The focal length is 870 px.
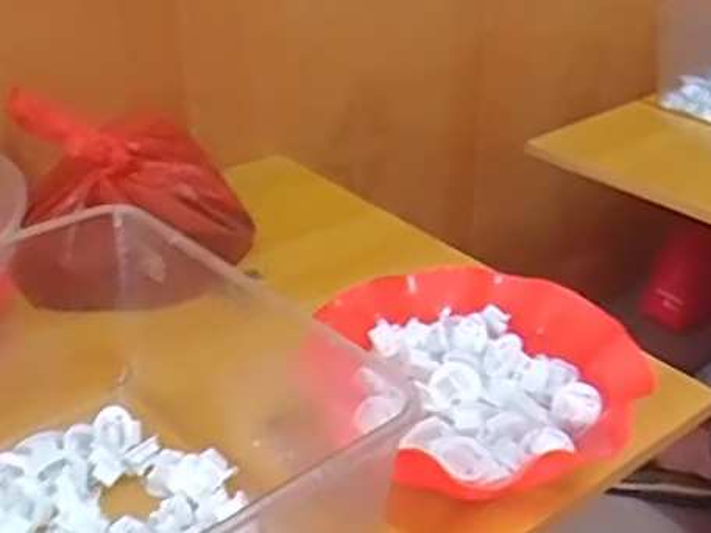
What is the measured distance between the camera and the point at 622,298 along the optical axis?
1.659m

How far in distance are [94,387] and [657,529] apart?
79.9 cm

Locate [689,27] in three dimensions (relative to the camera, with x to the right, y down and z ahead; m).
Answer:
(0.595, -0.426, 1.520)

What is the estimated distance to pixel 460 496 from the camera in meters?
0.543

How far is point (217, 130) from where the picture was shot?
1016 millimetres

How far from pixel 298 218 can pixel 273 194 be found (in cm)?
3.8

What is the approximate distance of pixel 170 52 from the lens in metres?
0.956

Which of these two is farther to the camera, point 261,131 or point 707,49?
point 707,49

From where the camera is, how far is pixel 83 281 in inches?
29.10

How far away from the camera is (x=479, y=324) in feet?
2.061

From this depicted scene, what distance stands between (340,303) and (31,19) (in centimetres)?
52.2

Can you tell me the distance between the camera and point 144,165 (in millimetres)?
810

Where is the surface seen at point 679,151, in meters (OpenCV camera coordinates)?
(0.425, -0.151, 1.123)

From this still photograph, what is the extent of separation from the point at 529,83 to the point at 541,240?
327 millimetres

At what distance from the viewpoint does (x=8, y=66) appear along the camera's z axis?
3.086ft

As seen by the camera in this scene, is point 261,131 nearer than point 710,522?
Yes

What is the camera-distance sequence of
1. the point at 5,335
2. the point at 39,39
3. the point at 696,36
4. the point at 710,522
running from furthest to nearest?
the point at 696,36 → the point at 710,522 → the point at 39,39 → the point at 5,335

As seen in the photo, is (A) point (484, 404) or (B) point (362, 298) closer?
(A) point (484, 404)

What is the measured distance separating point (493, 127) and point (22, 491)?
3.248 ft

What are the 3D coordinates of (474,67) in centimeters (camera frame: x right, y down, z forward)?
(17.9, -29.8, 129.5)

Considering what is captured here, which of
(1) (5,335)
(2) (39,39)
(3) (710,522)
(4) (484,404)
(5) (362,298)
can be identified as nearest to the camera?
(4) (484,404)

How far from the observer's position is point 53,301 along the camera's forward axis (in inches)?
29.46

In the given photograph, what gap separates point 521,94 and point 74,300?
822 millimetres
